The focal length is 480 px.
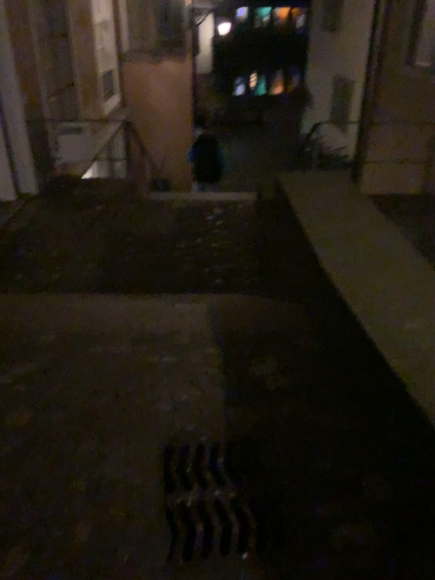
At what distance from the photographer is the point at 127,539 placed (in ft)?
4.75

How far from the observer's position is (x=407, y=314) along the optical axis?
6.15 feet

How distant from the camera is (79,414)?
1.88 m

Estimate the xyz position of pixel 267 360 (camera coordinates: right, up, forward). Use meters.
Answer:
(0.23, -0.35, 2.19)

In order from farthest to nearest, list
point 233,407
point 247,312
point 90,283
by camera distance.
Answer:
point 90,283 → point 247,312 → point 233,407

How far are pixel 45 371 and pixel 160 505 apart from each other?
84 centimetres

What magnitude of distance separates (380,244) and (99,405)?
1.56 meters

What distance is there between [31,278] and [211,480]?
2955mm

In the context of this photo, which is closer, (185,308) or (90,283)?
(185,308)

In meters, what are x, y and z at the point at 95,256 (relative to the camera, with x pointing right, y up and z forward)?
(-1.14, 0.26, 4.52)

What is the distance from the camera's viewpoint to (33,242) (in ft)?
15.8

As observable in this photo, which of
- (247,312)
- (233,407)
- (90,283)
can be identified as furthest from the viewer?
(90,283)

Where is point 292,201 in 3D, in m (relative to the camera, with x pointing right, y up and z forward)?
(0.46, 0.50, 2.92)

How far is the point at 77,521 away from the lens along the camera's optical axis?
4.86 feet

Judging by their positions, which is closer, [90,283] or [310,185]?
[310,185]

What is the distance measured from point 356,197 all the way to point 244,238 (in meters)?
1.94

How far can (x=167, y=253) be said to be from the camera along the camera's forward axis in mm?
4590

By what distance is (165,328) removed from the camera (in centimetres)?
241

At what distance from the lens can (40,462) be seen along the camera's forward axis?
1673 mm

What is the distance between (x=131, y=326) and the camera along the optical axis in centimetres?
242

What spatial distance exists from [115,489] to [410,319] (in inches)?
48.5

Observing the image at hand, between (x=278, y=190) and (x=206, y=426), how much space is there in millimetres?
1781
